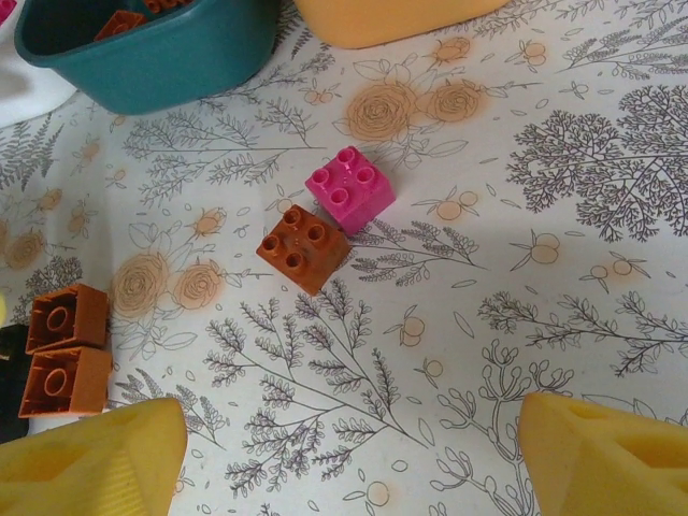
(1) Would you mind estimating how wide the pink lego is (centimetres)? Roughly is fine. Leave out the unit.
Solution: 3
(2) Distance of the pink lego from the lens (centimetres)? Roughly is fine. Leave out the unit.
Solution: 20
